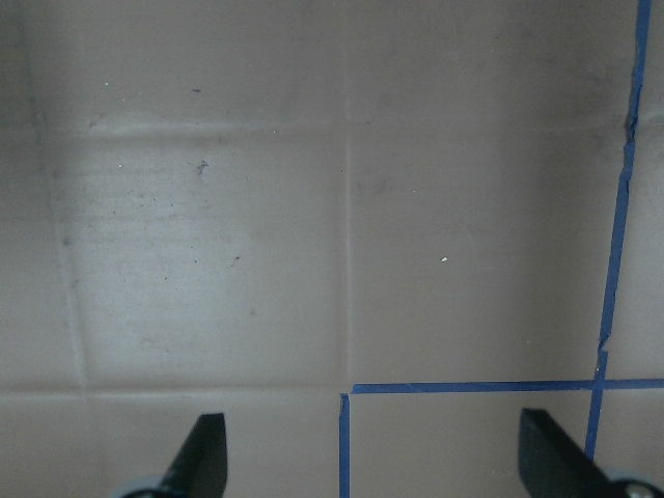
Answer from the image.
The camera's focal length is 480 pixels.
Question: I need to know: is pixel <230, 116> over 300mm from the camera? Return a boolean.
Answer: true

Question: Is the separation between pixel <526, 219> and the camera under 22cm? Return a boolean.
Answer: false

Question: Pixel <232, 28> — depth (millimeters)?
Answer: 376mm

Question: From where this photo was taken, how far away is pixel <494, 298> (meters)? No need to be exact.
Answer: 0.43m

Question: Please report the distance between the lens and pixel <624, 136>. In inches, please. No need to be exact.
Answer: 16in

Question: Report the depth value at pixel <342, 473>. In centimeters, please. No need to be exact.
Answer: 47cm

